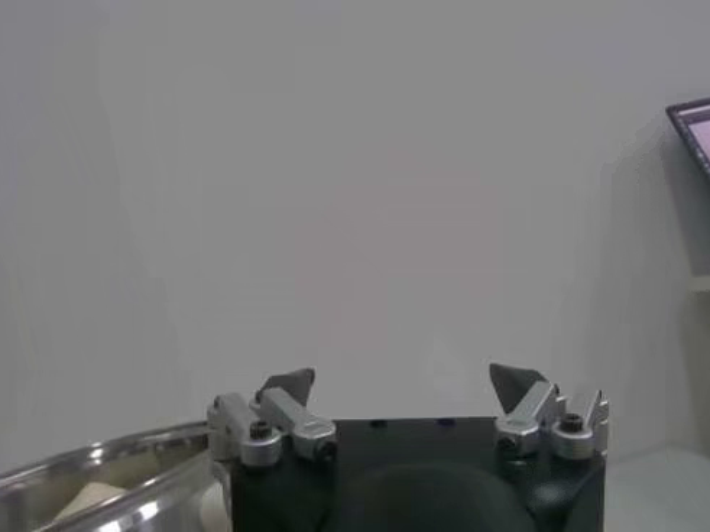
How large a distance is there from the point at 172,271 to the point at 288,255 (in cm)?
15.6

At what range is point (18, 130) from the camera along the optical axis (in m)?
0.663

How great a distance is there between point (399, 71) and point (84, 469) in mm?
586

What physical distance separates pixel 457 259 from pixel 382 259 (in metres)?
0.103

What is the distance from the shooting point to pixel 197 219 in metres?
0.658

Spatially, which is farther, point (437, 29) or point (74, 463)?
point (437, 29)

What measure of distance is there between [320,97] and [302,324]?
1.006 ft

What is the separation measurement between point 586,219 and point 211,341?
539mm

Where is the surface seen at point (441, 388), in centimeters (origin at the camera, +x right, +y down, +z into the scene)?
(11.8, 16.5, 63.5)

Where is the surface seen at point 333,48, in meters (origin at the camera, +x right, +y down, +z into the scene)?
(-0.028, -0.294, 0.652)

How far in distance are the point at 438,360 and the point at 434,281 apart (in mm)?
108

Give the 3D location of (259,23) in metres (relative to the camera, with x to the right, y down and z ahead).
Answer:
(-0.126, -0.324, 0.652)

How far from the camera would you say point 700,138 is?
23.68 inches

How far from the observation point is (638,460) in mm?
610

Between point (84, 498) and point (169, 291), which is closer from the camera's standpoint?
point (84, 498)

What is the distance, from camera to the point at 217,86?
65.3 cm

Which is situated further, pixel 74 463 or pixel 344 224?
pixel 344 224

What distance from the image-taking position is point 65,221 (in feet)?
2.173

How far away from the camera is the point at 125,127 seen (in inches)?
25.87

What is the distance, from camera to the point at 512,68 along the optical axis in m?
0.652

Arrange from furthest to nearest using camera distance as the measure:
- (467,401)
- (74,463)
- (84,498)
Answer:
(467,401), (74,463), (84,498)

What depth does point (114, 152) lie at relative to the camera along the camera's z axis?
2.168ft

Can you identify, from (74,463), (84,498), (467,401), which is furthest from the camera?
(467,401)
